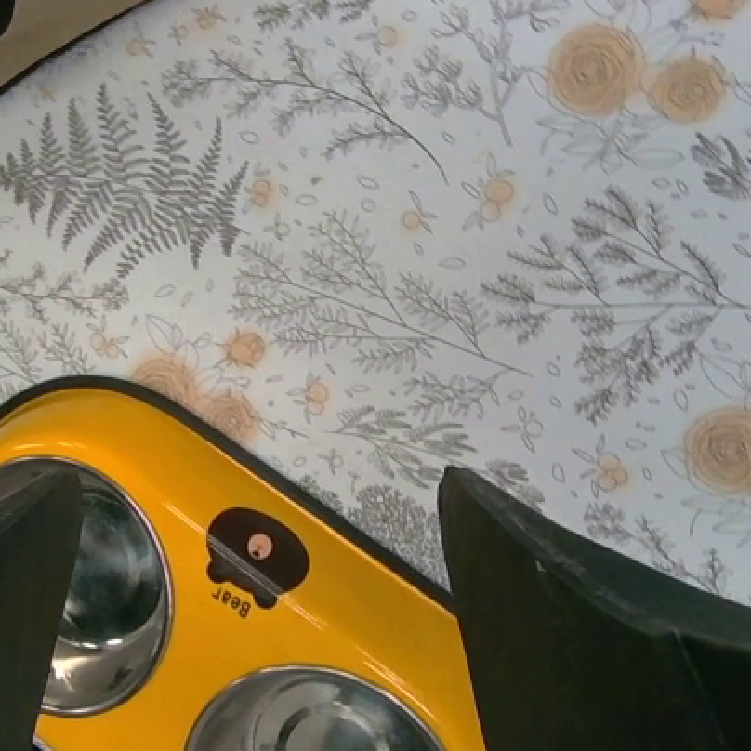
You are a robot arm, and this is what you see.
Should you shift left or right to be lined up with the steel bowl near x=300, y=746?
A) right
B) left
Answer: A
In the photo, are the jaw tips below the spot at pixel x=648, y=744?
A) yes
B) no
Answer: B
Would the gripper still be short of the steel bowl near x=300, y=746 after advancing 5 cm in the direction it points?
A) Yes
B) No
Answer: B
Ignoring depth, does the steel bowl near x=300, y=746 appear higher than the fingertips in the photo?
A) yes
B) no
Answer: B
